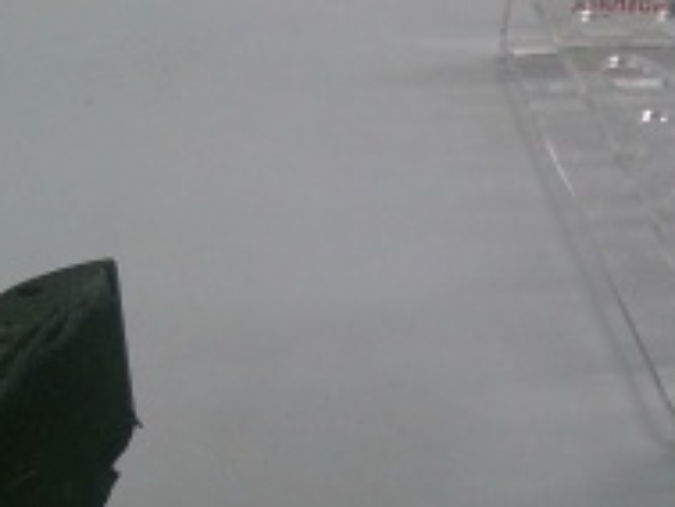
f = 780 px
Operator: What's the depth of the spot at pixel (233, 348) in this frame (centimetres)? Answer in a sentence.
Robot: As far as I can tell, the spot at pixel (233, 348) is 17.1 cm from the camera.
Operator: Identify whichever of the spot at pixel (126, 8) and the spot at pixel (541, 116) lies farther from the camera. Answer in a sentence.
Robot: Of the pair the spot at pixel (126, 8) and the spot at pixel (541, 116), the one farther out is the spot at pixel (126, 8).
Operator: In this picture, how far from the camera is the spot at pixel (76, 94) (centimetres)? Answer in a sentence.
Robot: From the viewpoint of this photo, the spot at pixel (76, 94) is 23.8 cm away.
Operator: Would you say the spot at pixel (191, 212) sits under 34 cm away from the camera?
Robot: Yes
